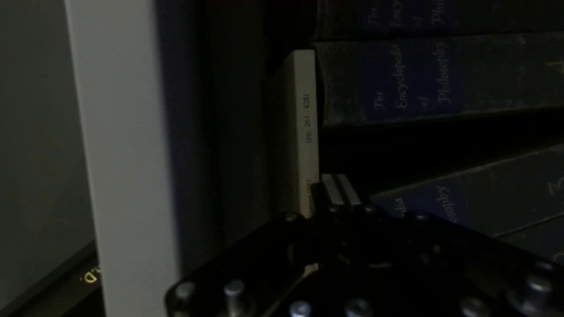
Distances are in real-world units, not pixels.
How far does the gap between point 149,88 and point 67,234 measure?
0.36 metres

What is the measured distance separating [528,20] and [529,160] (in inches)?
3.58

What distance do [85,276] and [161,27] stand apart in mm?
145

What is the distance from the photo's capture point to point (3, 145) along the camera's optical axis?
1.169 ft

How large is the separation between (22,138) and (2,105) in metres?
0.04

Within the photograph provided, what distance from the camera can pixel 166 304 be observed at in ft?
0.27

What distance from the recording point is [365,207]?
13.0 centimetres

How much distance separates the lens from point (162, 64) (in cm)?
9.6

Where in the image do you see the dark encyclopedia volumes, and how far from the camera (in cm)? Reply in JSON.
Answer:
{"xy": [396, 81], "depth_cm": 18.9}

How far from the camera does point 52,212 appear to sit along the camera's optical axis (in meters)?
0.36

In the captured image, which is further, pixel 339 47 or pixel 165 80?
pixel 339 47

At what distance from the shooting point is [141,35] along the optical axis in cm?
9.2

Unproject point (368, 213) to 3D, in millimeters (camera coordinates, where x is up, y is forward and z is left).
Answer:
(-21, 126, -33)

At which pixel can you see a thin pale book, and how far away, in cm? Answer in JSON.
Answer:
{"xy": [307, 123], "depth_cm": 16.3}

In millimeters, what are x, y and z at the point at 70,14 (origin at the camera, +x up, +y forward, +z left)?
(40, 88, 58)

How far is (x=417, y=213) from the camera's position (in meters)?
0.12

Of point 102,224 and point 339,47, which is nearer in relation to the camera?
point 102,224

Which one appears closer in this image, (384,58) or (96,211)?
(96,211)

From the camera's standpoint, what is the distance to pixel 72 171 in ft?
1.20
